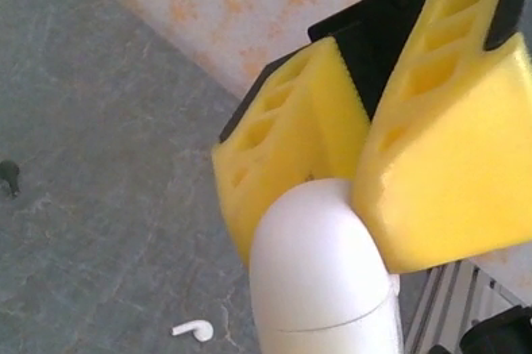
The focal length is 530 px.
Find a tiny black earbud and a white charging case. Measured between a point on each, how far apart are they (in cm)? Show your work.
Tiny black earbud: pixel (7, 170), depth ~ 43.2 cm
White charging case: pixel (322, 314), depth ~ 7.5 cm
Offset across the image ~ 26.6 cm
Depth offset = 43.2 - 7.5 = 35.7 cm
Total distance = sqrt(offset across the image**2 + depth offset**2) = sqrt(26.6**2 + 35.7**2) = 44.5 cm
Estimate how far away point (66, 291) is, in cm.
39.5
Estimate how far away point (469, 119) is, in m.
0.08
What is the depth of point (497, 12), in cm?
9.0
